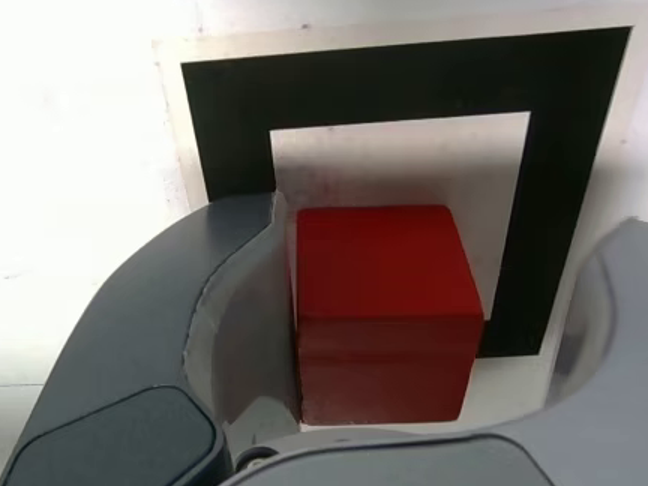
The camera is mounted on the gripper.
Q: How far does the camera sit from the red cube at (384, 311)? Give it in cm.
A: 12.5
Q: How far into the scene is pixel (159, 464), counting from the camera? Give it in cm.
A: 6.4
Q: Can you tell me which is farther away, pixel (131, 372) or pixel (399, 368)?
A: pixel (399, 368)
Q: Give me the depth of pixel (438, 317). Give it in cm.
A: 12.5
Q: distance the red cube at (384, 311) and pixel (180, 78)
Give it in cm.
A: 6.9
